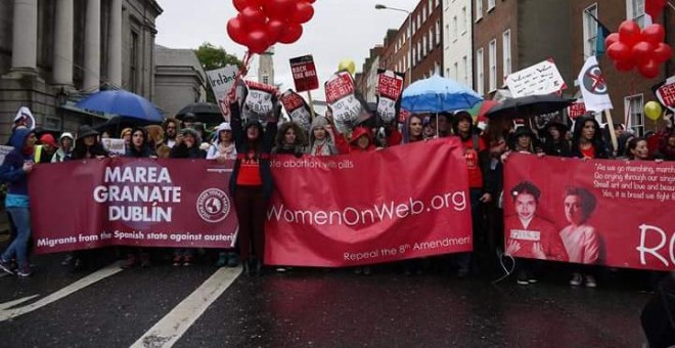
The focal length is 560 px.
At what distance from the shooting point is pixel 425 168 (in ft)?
22.3

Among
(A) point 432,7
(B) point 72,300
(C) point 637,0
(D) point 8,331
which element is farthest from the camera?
(A) point 432,7

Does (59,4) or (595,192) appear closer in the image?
(595,192)

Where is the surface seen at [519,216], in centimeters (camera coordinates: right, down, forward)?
(212, 49, 655)

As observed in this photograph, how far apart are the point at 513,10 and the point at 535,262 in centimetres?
2202

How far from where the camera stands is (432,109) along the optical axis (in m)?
11.0

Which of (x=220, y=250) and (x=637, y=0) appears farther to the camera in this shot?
(x=637, y=0)

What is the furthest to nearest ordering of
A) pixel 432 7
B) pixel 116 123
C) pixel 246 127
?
pixel 432 7 → pixel 116 123 → pixel 246 127

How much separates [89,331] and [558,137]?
615cm

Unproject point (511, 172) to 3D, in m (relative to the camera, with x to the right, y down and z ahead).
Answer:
(2.06, -0.02, 6.64)

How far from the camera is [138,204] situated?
7.32m

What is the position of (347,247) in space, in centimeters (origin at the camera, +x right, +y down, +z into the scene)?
(12, 88, 675)

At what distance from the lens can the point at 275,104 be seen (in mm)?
7359

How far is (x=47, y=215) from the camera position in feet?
23.2

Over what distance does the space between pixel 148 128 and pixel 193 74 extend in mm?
45852

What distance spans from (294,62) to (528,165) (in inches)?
157

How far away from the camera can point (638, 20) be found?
56.1ft

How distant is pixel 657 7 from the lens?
31.6ft

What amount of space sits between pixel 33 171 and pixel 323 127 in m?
3.69

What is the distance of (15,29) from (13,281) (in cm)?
2117

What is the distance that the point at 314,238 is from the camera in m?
6.87

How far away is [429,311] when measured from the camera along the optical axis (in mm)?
5152

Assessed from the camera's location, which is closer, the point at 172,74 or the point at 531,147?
the point at 531,147
